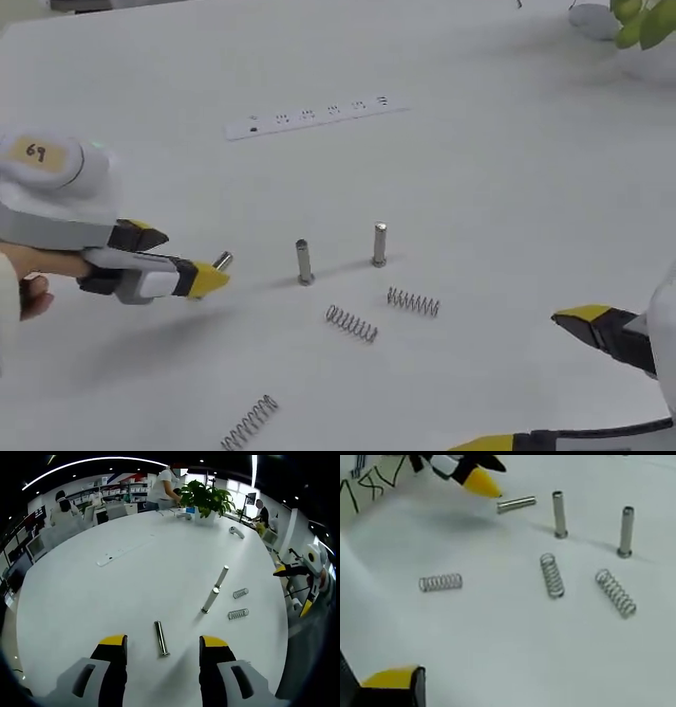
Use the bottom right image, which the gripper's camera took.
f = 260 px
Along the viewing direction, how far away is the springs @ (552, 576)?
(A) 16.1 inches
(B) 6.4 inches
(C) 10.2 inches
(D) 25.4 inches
C
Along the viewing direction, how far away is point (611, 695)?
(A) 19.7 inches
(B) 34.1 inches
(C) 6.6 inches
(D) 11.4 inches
C
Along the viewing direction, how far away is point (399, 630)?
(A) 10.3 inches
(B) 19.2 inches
A
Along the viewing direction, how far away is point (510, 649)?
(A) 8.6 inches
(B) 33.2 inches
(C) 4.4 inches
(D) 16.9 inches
A
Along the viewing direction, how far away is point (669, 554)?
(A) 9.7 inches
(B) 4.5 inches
A
